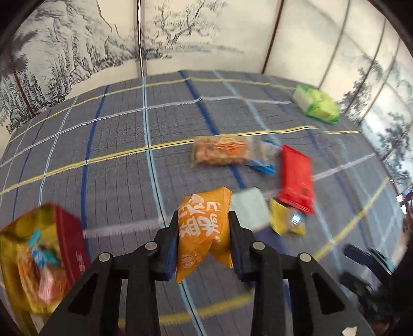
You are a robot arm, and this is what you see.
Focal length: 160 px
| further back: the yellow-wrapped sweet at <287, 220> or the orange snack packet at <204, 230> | The yellow-wrapped sweet. |
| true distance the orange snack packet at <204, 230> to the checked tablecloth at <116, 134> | 9.0 in. |
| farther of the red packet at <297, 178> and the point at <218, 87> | The point at <218, 87>. |
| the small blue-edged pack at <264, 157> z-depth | 8.1 in. |
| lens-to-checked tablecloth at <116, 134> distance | 9.0 in. |
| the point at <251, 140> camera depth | 8.4 in. |
